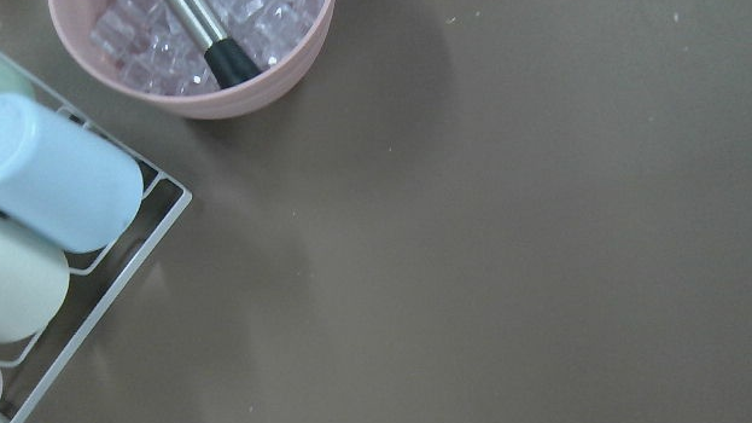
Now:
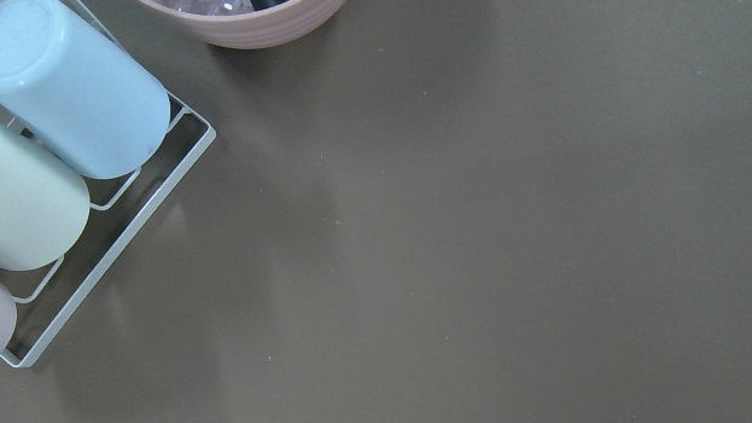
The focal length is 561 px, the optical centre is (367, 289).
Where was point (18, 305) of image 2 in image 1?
[5, 369]
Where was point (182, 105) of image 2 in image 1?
[158, 171]
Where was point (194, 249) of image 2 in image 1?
[174, 307]
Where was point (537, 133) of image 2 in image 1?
[497, 184]
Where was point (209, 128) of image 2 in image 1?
[184, 192]
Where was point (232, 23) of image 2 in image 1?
[200, 102]
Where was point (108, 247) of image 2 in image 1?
[91, 308]
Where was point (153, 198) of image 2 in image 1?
[134, 260]
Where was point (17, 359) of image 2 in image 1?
[7, 419]
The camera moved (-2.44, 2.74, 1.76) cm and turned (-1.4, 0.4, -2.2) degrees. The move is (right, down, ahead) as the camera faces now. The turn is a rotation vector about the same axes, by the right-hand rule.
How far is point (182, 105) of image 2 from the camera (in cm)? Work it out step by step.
Same point in image 1: (158, 171)
Lens distortion: small
Corrected for the turn = (158, 171) rotated by (1.4, -0.4, 2.2) degrees = (157, 148)
Disparity in y = 148 - 105 = 43 px
Pixels from centre = 148 - 289 = -141 px
Depth = (focal length · move down - pixels from centre · move ahead) / disparity = (561 · 2.74 - (-141) · 1.76) / 43 = (1537.14 - (-248.16)) / 43 = 1785.3 / 43 = 41.5 cm
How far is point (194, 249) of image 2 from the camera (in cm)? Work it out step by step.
Same point in image 1: (174, 307)
Lens distortion: small
Corrected for the turn = (174, 307) rotated by (1.4, -0.4, 2.2) degrees = (169, 286)
Disparity in y = 286 - 249 = 37 px
Pixels from centre = 286 - 289 = -3 px
Depth = (focal length · move down - pixels from centre · move ahead) / disparity = (561 · 2.74 - (-3) · 1.76) / 37 = (1537.14 - (-5.28)) / 37 = 1542.42 / 37 = 41.7 cm
